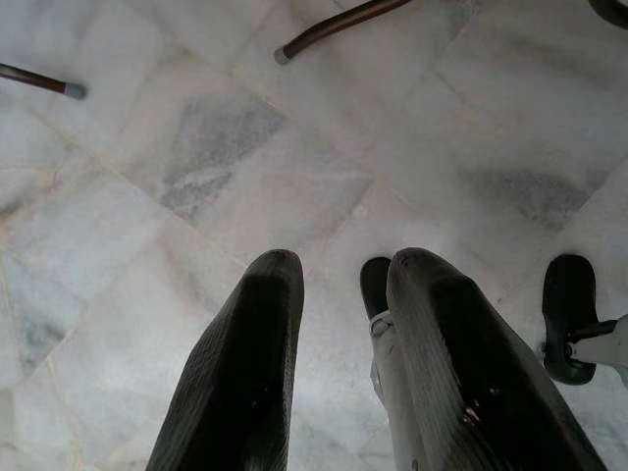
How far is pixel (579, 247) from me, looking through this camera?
It's roughly 63.4 centimeters from the lens.
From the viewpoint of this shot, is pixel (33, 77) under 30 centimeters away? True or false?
False
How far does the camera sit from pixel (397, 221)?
It's 66.6 centimeters away.
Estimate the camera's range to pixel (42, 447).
Somewhere near 74.0 centimeters.
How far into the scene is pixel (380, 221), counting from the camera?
66.9 centimeters or so.
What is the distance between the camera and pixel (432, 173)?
Maybe 66.1 centimeters.
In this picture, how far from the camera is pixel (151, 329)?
71.5 centimeters.
